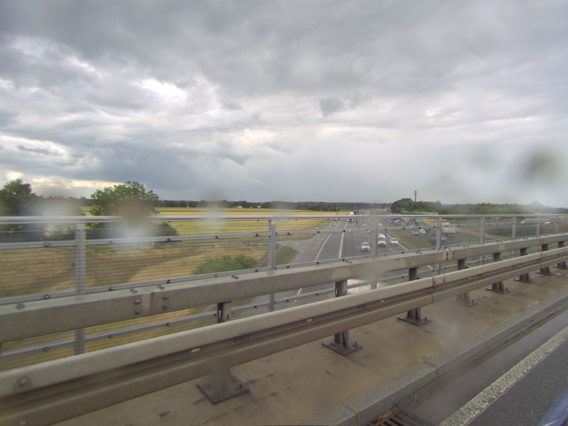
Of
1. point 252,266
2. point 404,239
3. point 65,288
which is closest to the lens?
point 404,239

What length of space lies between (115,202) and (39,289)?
151 ft

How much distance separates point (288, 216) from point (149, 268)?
167ft

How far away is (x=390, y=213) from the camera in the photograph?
5.69 meters

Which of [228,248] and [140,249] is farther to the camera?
[228,248]

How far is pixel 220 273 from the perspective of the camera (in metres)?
39.6

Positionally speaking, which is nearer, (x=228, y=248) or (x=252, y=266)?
(x=252, y=266)

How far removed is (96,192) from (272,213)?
284ft

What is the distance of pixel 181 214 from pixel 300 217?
1.55 m

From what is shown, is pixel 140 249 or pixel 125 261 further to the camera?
pixel 140 249

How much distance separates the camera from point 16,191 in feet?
248

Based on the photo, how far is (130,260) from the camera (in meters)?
59.5

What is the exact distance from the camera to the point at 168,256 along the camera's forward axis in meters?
64.7

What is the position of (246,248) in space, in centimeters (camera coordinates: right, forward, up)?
(-775, 7421, -712)

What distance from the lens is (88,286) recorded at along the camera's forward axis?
40.3 meters

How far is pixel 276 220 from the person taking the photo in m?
4.25

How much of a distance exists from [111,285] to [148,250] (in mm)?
26497

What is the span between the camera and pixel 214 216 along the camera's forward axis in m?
3.73

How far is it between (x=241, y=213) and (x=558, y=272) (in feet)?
24.5

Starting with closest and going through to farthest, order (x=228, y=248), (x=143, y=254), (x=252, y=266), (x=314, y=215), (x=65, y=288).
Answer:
(x=314, y=215)
(x=65, y=288)
(x=252, y=266)
(x=143, y=254)
(x=228, y=248)

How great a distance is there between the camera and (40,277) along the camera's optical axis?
46567 millimetres

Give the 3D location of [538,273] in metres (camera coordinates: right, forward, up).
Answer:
(5.38, 7.26, -1.24)

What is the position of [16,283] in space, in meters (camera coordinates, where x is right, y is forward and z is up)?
(-31.95, 43.67, -8.06)
